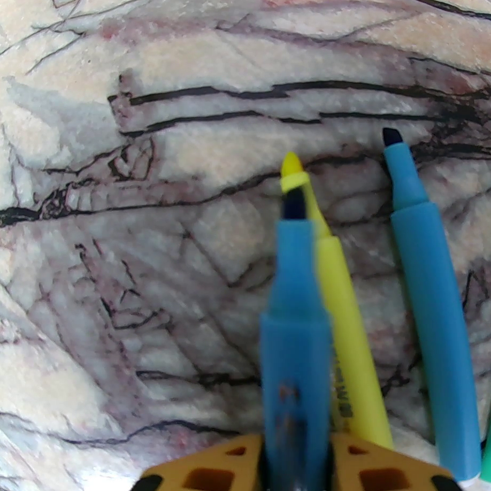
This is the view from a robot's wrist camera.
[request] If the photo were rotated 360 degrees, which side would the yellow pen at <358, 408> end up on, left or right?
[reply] right
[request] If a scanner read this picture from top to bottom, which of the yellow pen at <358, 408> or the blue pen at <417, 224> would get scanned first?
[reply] the blue pen
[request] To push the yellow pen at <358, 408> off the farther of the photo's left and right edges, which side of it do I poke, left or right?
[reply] right
